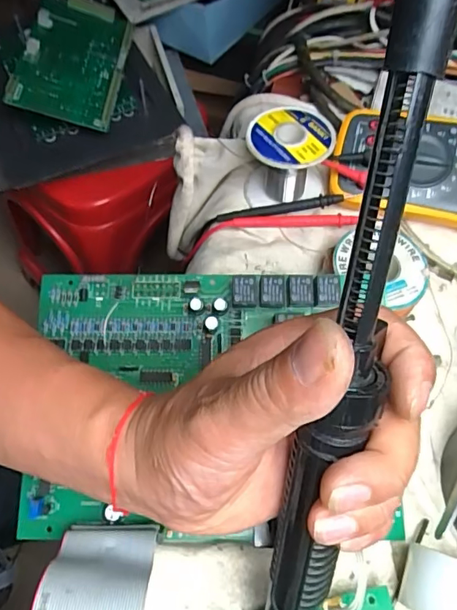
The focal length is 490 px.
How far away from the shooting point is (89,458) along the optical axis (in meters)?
0.216

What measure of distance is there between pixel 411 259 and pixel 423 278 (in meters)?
0.017

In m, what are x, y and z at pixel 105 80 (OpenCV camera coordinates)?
(-0.153, -0.281, 0.586)

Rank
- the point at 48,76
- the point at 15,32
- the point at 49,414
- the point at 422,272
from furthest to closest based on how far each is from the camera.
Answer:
the point at 15,32 → the point at 48,76 → the point at 422,272 → the point at 49,414

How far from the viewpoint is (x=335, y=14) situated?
47.9 cm

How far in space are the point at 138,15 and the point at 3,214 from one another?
0.709 metres

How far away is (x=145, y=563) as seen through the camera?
265mm

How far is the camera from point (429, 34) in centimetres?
12.7

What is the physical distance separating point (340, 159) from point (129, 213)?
39.0 cm

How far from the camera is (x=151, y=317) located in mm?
320

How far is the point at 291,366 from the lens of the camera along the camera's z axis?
144 mm

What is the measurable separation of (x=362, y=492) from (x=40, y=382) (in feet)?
0.487

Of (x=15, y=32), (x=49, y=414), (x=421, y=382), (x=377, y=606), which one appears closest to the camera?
(x=421, y=382)

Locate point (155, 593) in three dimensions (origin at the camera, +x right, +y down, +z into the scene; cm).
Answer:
(-4.0, 15.9, 28.5)

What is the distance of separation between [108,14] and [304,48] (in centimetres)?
30.4

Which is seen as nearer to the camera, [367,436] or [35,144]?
[367,436]

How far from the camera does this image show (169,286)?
32.3 centimetres

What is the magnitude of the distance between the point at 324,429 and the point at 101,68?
22.26 inches

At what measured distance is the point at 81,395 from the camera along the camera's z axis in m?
0.226

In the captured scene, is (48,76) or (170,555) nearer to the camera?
(170,555)

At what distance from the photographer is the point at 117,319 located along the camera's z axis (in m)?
0.319

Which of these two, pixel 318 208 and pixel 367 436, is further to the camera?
pixel 318 208

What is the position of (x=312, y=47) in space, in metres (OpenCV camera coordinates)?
(0.085, -0.263, 0.476)
